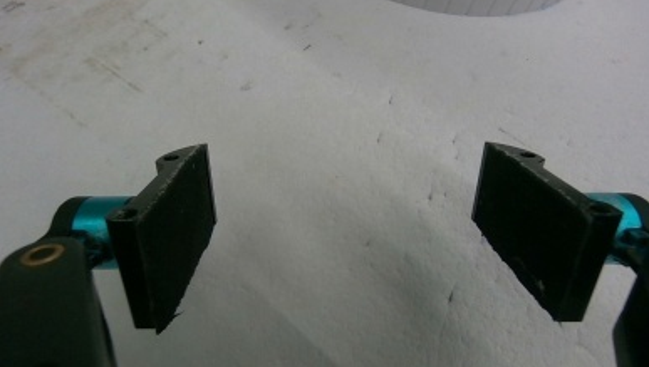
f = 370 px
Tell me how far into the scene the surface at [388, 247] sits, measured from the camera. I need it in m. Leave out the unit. 0.114
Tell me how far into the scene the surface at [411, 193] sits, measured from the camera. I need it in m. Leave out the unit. 0.124
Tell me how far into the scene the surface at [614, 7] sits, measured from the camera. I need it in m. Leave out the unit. 0.184
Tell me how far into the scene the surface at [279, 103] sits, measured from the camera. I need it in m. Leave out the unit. 0.138
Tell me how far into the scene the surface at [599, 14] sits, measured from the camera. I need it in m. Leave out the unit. 0.181
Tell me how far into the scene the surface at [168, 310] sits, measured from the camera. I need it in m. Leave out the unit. 0.071
